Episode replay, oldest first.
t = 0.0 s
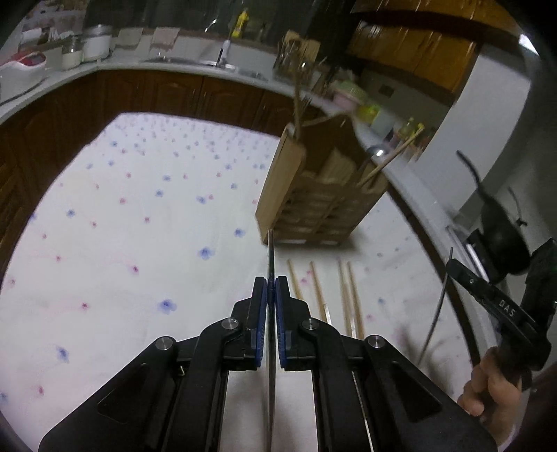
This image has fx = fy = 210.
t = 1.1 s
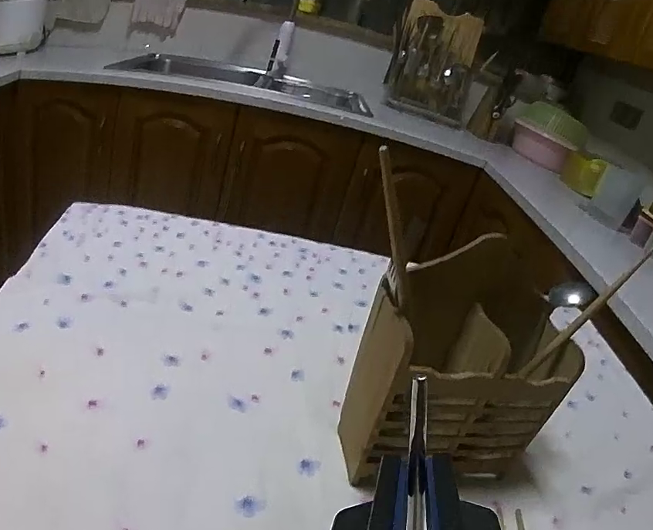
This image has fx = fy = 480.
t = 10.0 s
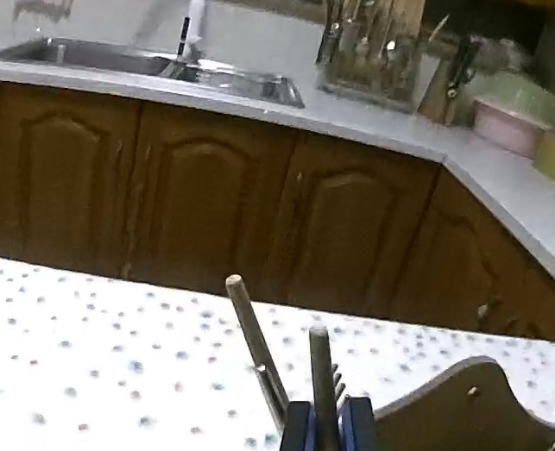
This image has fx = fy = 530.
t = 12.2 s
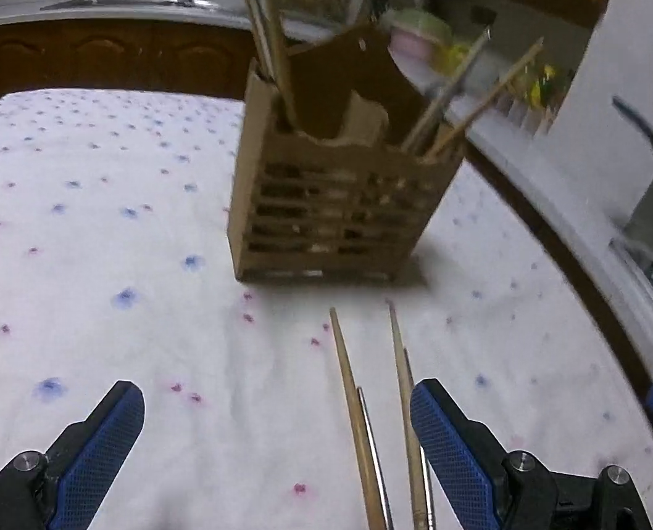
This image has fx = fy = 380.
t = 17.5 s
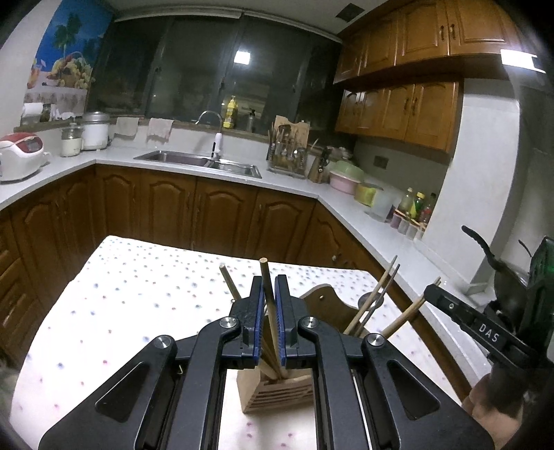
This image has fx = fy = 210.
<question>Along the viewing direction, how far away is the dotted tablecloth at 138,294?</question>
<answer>0.337 m</answer>
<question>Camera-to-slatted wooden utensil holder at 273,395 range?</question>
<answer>0.179 m</answer>
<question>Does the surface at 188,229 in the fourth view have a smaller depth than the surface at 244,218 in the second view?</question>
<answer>yes</answer>
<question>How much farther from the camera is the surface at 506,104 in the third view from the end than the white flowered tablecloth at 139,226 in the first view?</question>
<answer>1.290 m</answer>
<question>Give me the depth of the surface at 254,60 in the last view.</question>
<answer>1.439 m</answer>
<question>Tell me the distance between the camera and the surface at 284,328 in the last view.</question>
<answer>0.074 m</answer>
